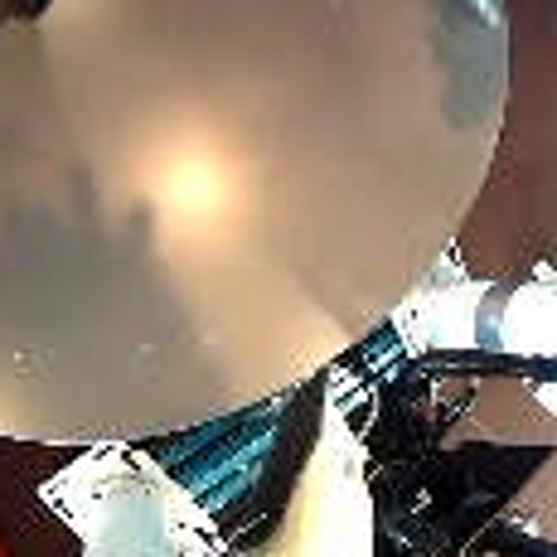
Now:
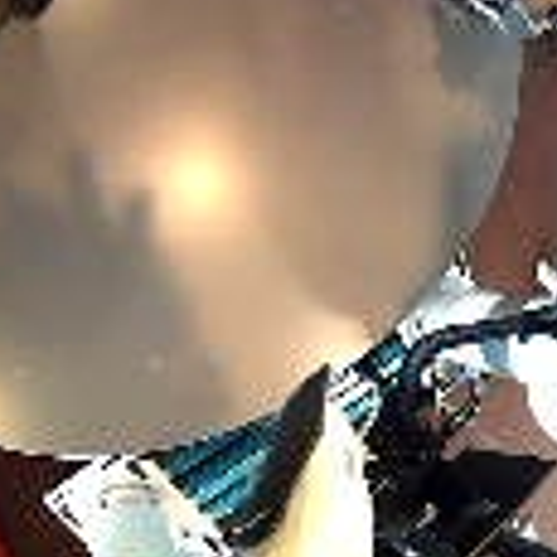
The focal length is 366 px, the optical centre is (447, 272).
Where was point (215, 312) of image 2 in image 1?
[209, 300]
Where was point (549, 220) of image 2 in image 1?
[547, 220]
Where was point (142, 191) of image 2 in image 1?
[140, 188]
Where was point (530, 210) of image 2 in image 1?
[526, 209]
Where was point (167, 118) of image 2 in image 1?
[163, 113]
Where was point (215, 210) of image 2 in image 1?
[212, 209]
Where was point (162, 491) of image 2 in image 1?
[156, 482]
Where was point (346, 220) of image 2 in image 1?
[337, 211]
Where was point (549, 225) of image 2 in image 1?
[548, 225]
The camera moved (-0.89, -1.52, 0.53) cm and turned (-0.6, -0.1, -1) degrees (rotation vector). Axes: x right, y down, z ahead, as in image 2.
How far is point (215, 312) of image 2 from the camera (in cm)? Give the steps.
Match in image 1: (209, 300)
Lens distortion: too large to triangulate
Depth: about 26.5 cm
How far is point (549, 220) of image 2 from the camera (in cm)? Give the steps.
Match in image 1: (547, 220)
Lens distortion: small
Without the rotation = (547, 220) rotated by (0.6, 0.1, 1) degrees = (549, 218)
Shift in y = 218 - 220 = -2 px, too small to triangulate
Depth: about 183.6 cm
